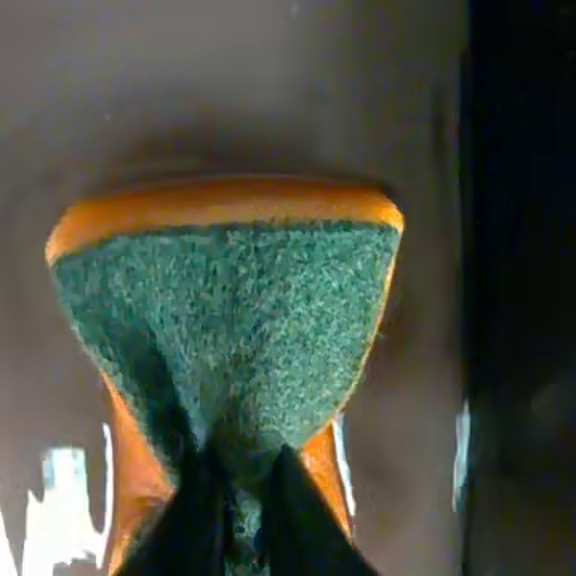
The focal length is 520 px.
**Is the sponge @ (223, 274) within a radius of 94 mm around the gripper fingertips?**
yes

